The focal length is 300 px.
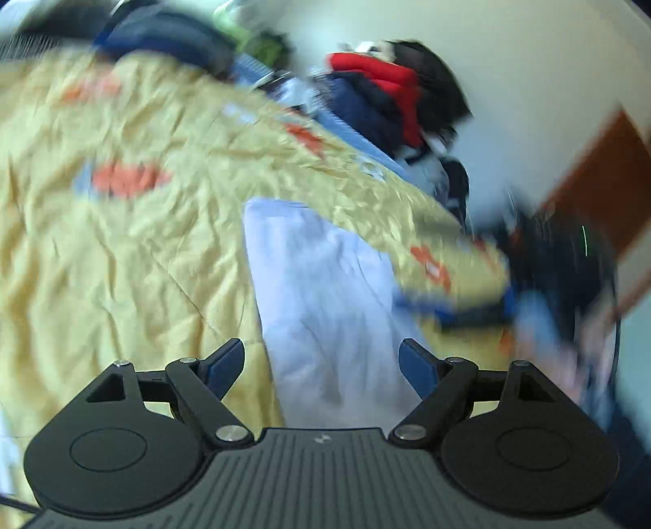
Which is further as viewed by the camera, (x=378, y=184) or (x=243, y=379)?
(x=378, y=184)

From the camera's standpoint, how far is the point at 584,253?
0.574ft

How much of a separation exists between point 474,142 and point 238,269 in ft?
7.19

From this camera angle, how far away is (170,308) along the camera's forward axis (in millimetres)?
165

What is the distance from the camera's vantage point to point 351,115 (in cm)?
135.8

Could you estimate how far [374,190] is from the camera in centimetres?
55.1

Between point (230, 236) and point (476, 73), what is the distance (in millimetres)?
2270

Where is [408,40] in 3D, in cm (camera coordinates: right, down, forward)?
(55.7, -150.9, 152.9)

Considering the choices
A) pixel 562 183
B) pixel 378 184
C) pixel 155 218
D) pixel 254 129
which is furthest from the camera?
pixel 562 183

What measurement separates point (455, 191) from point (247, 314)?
1.99 metres

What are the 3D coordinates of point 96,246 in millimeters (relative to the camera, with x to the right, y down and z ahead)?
(-148, -16, 158)

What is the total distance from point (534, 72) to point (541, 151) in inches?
23.81

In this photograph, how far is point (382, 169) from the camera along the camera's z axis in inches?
27.41

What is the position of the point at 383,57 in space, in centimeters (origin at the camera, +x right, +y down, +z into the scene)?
(35.6, -126.0, 146.6)

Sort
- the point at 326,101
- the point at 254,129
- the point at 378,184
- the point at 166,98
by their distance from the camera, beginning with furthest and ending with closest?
the point at 326,101 → the point at 378,184 → the point at 254,129 → the point at 166,98

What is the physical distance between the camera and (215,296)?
7.57 inches

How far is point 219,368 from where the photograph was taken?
0.11 meters

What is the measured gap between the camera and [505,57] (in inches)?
58.16

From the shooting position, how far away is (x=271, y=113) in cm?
53.1

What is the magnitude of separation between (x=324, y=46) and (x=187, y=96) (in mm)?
2222

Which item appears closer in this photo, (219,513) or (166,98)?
(219,513)

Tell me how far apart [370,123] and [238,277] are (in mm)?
1415

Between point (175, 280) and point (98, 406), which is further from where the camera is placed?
point (175, 280)
